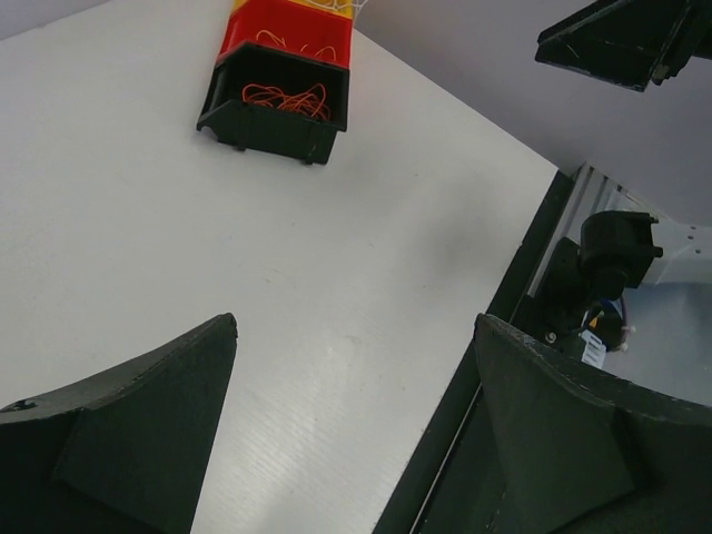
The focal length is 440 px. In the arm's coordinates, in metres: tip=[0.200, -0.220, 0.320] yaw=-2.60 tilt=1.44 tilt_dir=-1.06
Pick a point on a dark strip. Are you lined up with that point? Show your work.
Dark strip: pixel (428, 461)
Where the gripper would land if lowered vertically: (260, 460)
Error right in the picture: about 0.170 m
Error up in the picture: about 0.007 m
Picture right, in the arm's axes = (cos(yaw), sin(yaw)) = (cos(-2.60), sin(-2.60)) = (-0.857, -0.516)
Picture up, in the arm's axes = (-sin(yaw), cos(yaw)) = (0.516, -0.857)
Move = error right * picture right + error up * picture up = 0.170 * (-0.857, -0.516) + 0.007 * (0.516, -0.857) = (-0.142, -0.094) m
Target = tip + move = (0.200, -0.220) + (-0.142, -0.094) = (0.058, -0.314) m
Distance to move = sqrt((-0.142)^2 + (-0.094)^2) = 0.170 m
Lined up (within 0.02 m)? 0.170 >= 0.02, so no
